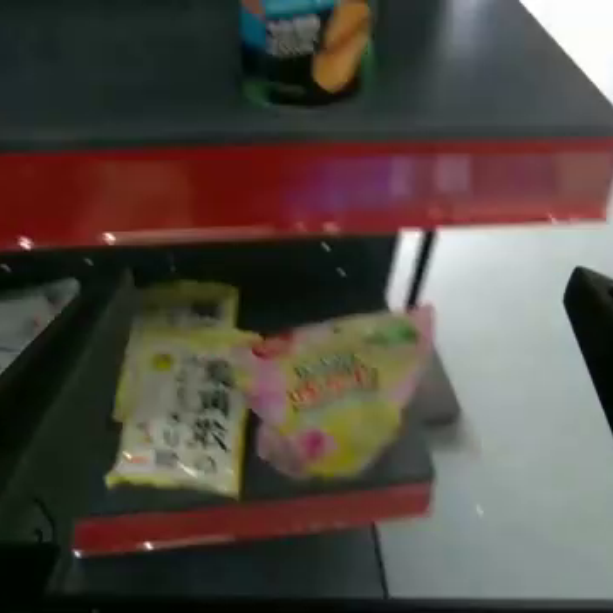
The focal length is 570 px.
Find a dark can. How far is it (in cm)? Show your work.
Location: (303, 34)
Opposite edges: (242, 53), (370, 53)
Size in the image = 370 - 242 = 128 px
True size ≈ 5.5 cm
Distance from the camera = focal length × true size / size in the image = 570 × 5.5 / 128 = 24.5 cm
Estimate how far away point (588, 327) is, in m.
0.115
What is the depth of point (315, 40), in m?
0.229
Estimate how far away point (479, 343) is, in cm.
134.7
